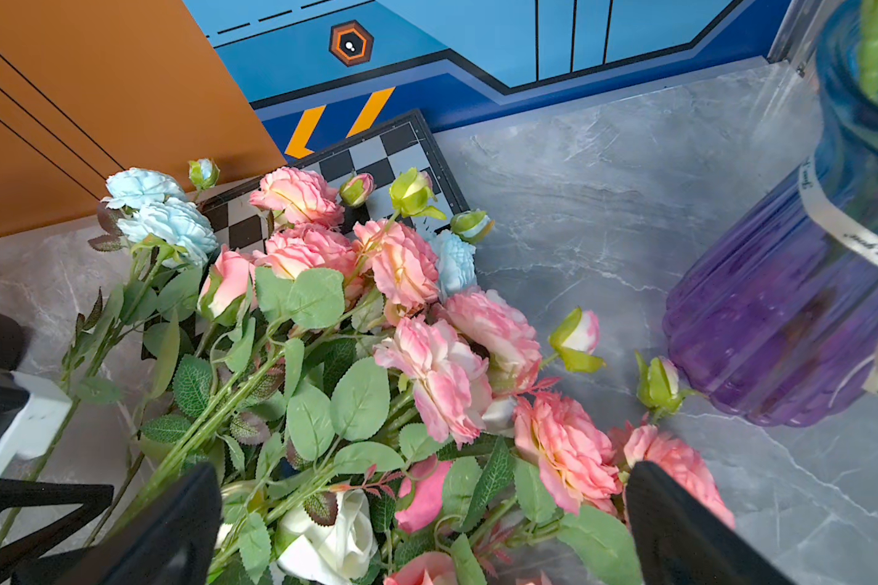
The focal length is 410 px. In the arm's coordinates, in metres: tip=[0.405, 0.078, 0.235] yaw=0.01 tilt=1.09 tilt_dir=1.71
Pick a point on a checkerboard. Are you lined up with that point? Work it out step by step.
Checkerboard: at (396, 147)
Where the gripper would land if lowered straight down: (500, 532)
Offset right in the image ≈ -0.076 m
Offset up in the image ≈ 0.317 m
Image right, in the arm's axes = (cos(yaw), sin(yaw)) = (cos(0.01), sin(0.01)) = (1.000, 0.010)
Image up, in the arm's axes = (-sin(yaw), cos(yaw)) = (-0.010, 1.000)
Move = offset right × image right + offset up × image up = -0.076 × (1.000, 0.010) + 0.317 × (-0.010, 1.000) = (-0.079, 0.316) m
Target = tip + move = (0.405, 0.078) + (-0.079, 0.316) = (0.326, 0.394) m
Length of the move = √((-0.079)² + 0.316²) = 0.326 m
Lined up (within 0.02 m)? 0.326 ≥ 0.02, so no
